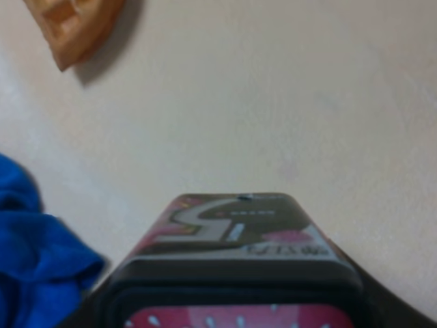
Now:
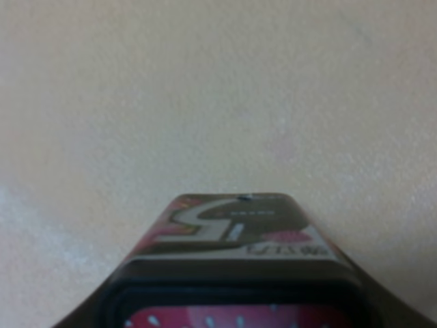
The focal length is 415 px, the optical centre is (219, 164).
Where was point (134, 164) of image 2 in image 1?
[204, 187]
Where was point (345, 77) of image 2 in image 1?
[325, 128]
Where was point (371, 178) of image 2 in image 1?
[347, 186]
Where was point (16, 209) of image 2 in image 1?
[136, 219]
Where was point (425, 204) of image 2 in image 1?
[383, 200]
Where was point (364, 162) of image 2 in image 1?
[342, 177]
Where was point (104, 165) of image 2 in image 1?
[186, 189]
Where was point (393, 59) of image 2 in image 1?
[352, 116]
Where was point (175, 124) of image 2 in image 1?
[226, 162]
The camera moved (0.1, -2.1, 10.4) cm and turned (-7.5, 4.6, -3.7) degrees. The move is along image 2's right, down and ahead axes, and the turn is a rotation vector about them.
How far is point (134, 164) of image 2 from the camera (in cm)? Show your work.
Match in image 1: (204, 187)
Lens distortion: small
Corrected for the turn = (204, 187) rotated by (7.5, -4.6, 3.7) degrees = (171, 130)
Disparity in x = 171 - 134 = 37 px
Pixels from centre = 171 - 219 = -48 px
Depth = (focal length × move right - pixels from centre × move ahead) / disparity = (415 × 0.1 - (-48) × 10.4) / 37 = (41.5 - (-499.2)) / 37 = 540.7 / 37 = 14.6 cm
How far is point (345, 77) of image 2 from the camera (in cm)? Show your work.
Match in image 1: (325, 128)
Lens distortion: small
Corrected for the turn = (325, 128) rotated by (7.5, -4.6, 3.7) degrees = (296, 79)
Disparity in x = 296 - 345 = -49 px
Pixels from centre = 296 - 219 = 77 px
Depth = (focal length × move right - pixels from centre × move ahead) / disparity = (415 × 0.1 - 77 × 10.4) / (-49) = (41.5 - 800.8) / (-49) = -759.3 / (-49) = 15.5 cm
